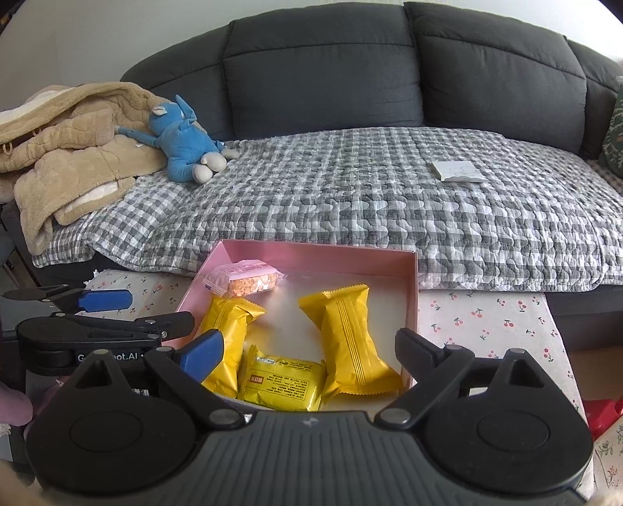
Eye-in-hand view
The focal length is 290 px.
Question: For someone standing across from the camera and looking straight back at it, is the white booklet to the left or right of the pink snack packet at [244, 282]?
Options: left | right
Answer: left

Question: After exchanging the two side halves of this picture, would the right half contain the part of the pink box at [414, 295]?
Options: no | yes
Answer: no

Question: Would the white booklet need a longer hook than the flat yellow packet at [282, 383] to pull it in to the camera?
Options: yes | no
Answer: yes

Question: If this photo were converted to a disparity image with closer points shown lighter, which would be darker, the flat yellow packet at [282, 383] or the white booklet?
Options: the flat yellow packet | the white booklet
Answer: the white booklet

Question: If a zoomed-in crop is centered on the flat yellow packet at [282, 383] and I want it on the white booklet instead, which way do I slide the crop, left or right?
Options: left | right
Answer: right

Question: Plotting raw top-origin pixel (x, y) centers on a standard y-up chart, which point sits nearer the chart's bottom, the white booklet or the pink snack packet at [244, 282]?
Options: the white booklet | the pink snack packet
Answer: the white booklet

